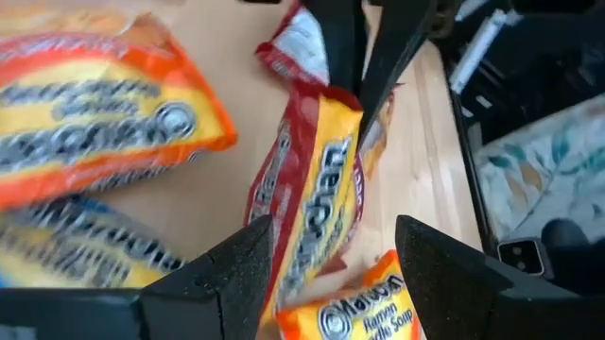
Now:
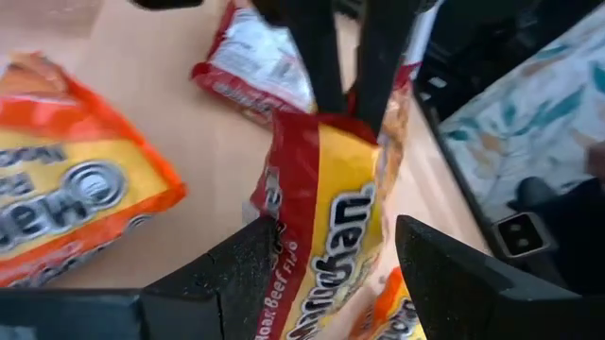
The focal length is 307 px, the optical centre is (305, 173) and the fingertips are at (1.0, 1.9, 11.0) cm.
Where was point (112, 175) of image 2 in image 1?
[187, 115]
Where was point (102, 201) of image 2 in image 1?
[177, 133]
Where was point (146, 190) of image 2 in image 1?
[208, 132]
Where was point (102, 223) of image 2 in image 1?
[175, 149]
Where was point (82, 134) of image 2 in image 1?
[173, 81]
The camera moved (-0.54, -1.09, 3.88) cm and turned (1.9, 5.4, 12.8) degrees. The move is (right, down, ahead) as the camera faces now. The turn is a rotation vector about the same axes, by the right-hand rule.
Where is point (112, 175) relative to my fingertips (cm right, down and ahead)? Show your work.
Match in image 1: (187, 115)
Lens distortion: small
Without the rotation = (187, 115) rotated by (-1.9, -5.4, -12.8) degrees = (144, 155)
Parallax in x = 144 − 112 = 32 px
Pixels from centre = 144 − 305 = -161 px
Depth = (focal length × move right − pixels from centre × move ahead) / parallax = (307 × (-0.54) − (-161) × 3.88) / 32 = (-165.78 − (-624.68)) / 32 = 458.9 / 32 = 14.3 cm
Right of the camera = (x − centre x) × depth / focal length = (112 − 305) × 14.3 / 307 = -9.0 cm
Down from the camera = (y − centre y) × depth / focal length = (175 − 173) × 14.3 / 307 = 0.1 cm
From the fingertips = (right, down, depth) − fingertips = (-9.0, 0.1, 14.3) − (1.0, 1.9, 11.0) = (-10.0, -1.8, 3.3) cm
Between the fingers? no
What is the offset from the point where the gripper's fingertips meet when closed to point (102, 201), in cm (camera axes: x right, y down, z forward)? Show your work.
Match in image 1: (177, 133)
Lens distortion: small
Without the rotation = (177, 133) rotated by (-1.9, -5.4, -12.8) degrees = (137, 176)
Parallax in x = 137 − 102 = 35 px
Pixels from centre = 137 − 305 = -168 px
Depth = (focal length × move right − pixels from centre × move ahead) / parallax = (307 × (-0.54) − (-168) × 3.88) / 35 = (-165.78 − (-651.84)) / 35 = 486.06 / 35 = 13.9 cm
Right of the camera = (x − centre x) × depth / focal length = (102 − 305) × 13.9 / 307 = -9.2 cm
Down from the camera = (y − centre y) × depth / focal length = (201 − 173) × 13.9 / 307 = 1.3 cm
From the fingertips = (right, down, depth) − fingertips = (-9.2, 1.3, 13.9) − (1.0, 1.9, 11.0) = (-10.2, -0.6, 2.9) cm
Between the fingers? no
